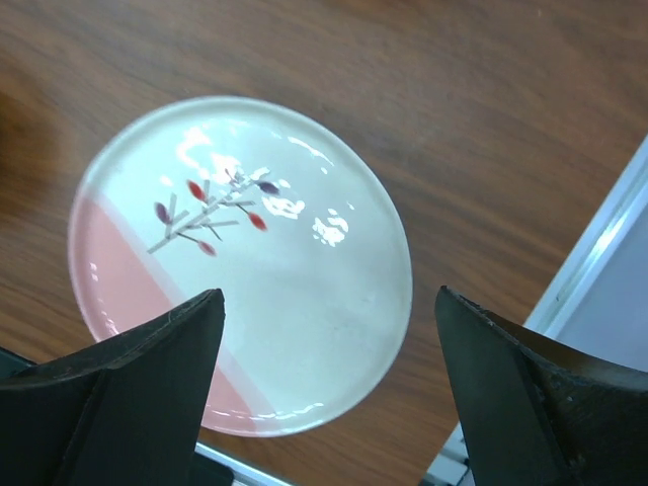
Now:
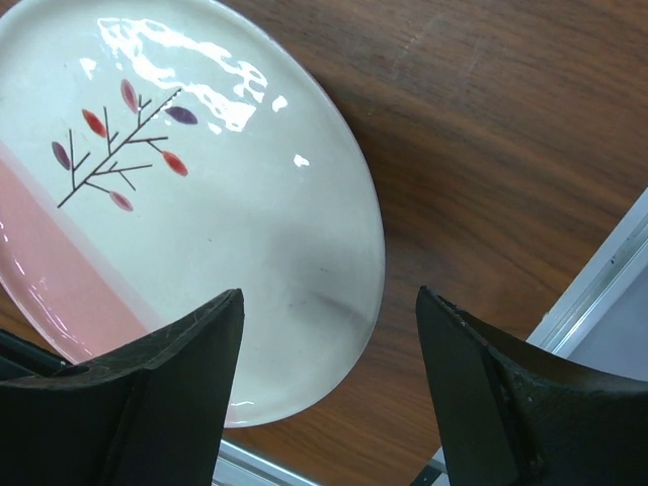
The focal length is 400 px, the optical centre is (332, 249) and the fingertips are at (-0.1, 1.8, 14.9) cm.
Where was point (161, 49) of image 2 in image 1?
[259, 143]
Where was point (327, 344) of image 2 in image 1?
[360, 362]
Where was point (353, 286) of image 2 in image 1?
[386, 311]
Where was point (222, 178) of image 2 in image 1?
[294, 234]
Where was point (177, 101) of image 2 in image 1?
[265, 178]
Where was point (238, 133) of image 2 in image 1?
[310, 202]
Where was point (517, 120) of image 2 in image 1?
[490, 197]
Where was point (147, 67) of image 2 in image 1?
[245, 154]
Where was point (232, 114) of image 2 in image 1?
[307, 190]
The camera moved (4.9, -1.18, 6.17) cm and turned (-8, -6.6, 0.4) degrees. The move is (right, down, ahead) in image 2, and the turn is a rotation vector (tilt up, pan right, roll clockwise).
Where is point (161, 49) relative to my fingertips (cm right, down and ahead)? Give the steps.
Match in image 1: (259, 143)
Lens distortion: small
Corrected for the turn = (259, 143) rotated by (8, 6.6, -0.4) degrees = (303, 83)
Shift in x = 303 - 161 = 142 px
Pixels from centre = 303 - 332 = -29 px
Depth = (focal length * move right - pixels from centre * move ahead) / shift = (400 * 4.9 - (-29) * 6.17) / 142 = (1960 - (-178.93)) / 142 = 2138.93 / 142 = 15.1 cm
Right of the camera: about -6.5 cm
Down from the camera: about -7.7 cm
Offset = (right, down, depth) - fingertips = (-6.5, -7.7, 15.1) - (-0.1, 1.8, 14.9) = (-6.4, -9.5, 0.2) cm
Is that point where the fingertips would close? no
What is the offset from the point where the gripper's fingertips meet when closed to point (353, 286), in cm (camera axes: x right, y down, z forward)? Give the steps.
Match in image 1: (386, 311)
Lens distortion: small
Corrected for the turn = (386, 311) rotated by (8, 6.6, -0.4) degrees = (433, 255)
Shift in x = 433 - 353 = 80 px
Pixels from centre = 433 - 332 = 101 px
Depth = (focal length * move right - pixels from centre * move ahead) / shift = (400 * 4.9 - 101 * 6.17) / 80 = (1960 - 623.17) / 80 = 1336.83 / 80 = 16.7 cm
Right of the camera = (x - centre x) * depth / focal length = (353 - 332) * 16.7 / 400 = 0.9 cm
Down from the camera = (y - centre y) * depth / focal length = (286 - 249) * 16.7 / 400 = 1.5 cm
Offset = (right, down, depth) - fingertips = (0.9, 1.5, 16.7) - (-0.1, 1.8, 14.9) = (1.0, -0.3, 1.8) cm
Is that point where the fingertips would close? maybe
